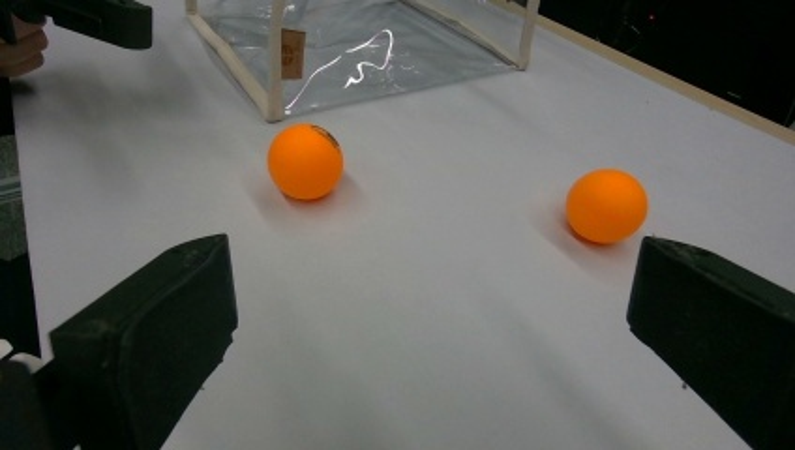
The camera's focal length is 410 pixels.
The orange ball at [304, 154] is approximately 3.7 cm in width.
